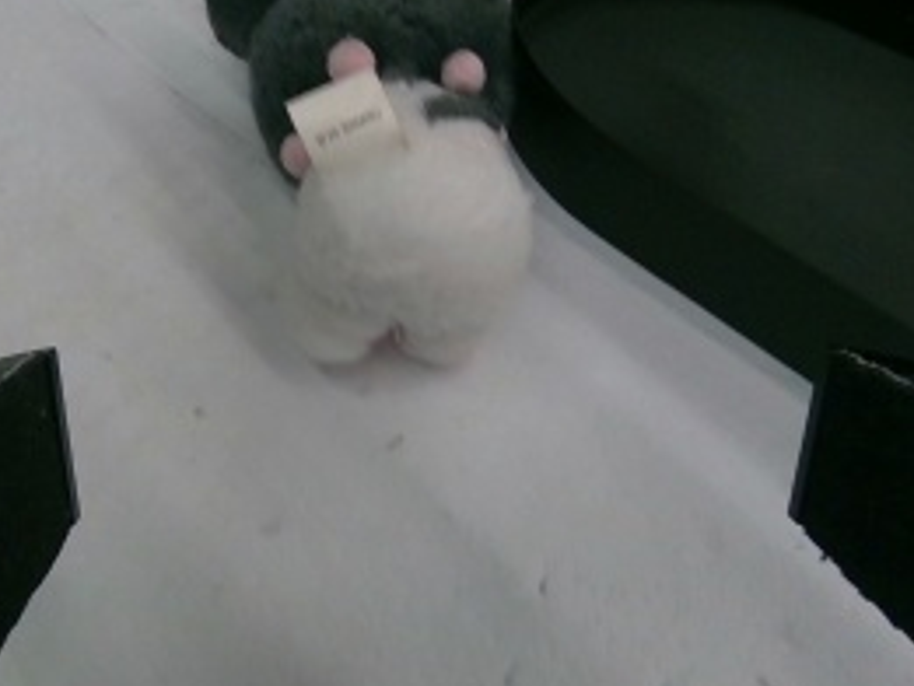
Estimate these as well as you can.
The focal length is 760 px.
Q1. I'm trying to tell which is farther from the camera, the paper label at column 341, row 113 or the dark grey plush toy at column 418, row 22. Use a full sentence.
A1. Between the paper label at column 341, row 113 and the dark grey plush toy at column 418, row 22, the greater distance from the camera belongs to the dark grey plush toy.

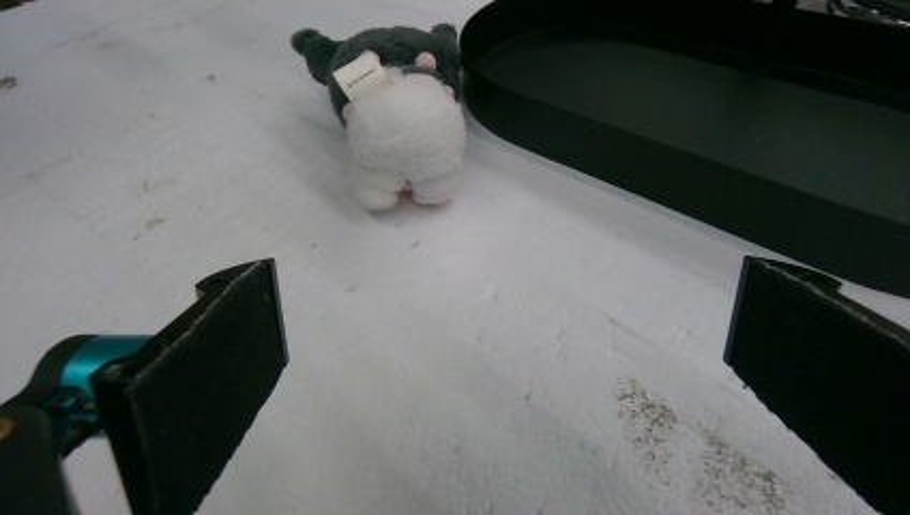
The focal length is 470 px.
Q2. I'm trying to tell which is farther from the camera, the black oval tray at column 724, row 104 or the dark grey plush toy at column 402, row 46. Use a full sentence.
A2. Between the black oval tray at column 724, row 104 and the dark grey plush toy at column 402, row 46, the greater distance from the camera belongs to the black oval tray.

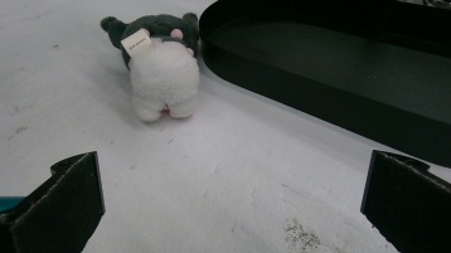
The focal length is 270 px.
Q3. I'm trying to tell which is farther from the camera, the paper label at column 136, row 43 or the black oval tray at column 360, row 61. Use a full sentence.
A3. Between the paper label at column 136, row 43 and the black oval tray at column 360, row 61, the greater distance from the camera belongs to the black oval tray.

